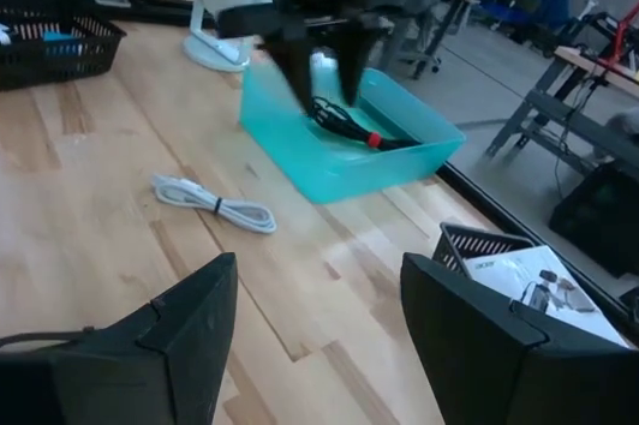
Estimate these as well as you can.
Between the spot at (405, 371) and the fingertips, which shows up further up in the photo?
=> the fingertips
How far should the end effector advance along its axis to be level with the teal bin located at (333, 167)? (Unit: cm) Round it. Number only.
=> 27
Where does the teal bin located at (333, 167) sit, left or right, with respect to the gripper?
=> right
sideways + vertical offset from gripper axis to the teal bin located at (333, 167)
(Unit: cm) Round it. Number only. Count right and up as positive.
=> (3, -4)
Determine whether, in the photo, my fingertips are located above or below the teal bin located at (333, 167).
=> below
